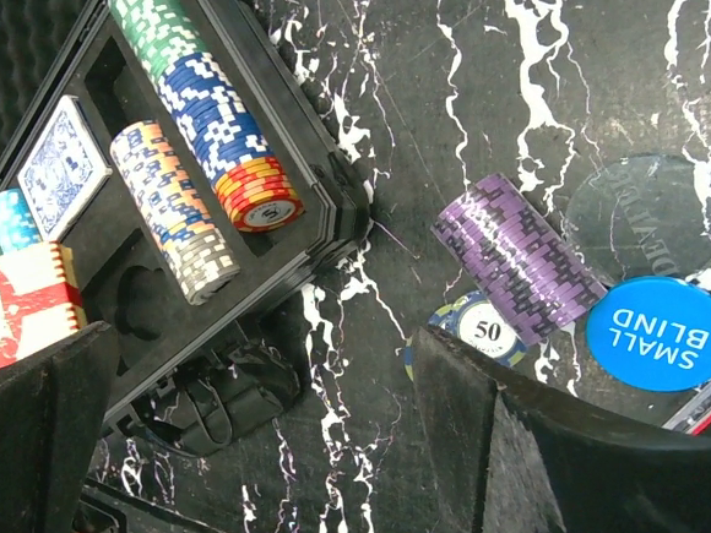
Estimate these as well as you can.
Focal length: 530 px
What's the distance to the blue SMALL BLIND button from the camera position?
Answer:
21.4 cm
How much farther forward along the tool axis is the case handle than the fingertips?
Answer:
7.8 cm
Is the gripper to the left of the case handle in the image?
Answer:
Nope
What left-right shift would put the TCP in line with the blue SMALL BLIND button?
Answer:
Right by 15.8 cm
